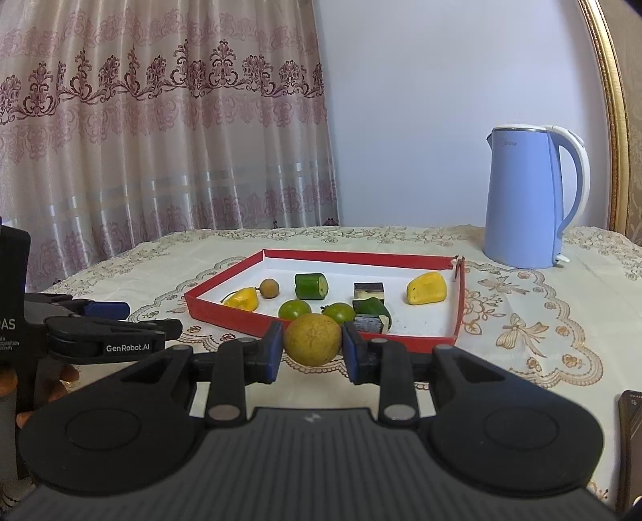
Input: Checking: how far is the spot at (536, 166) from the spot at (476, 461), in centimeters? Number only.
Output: 48.0
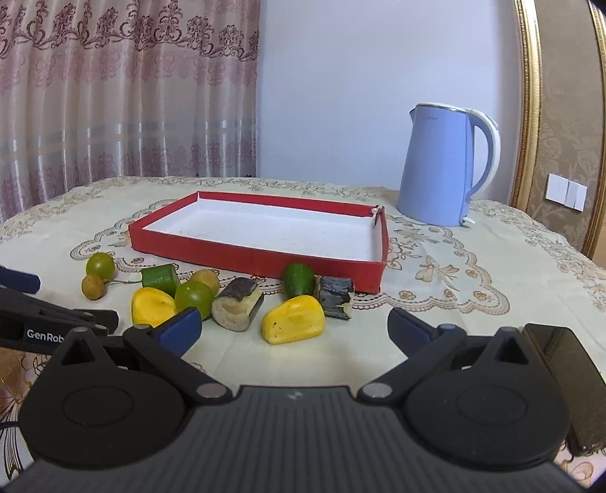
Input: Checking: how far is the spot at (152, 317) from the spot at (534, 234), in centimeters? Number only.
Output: 72.1
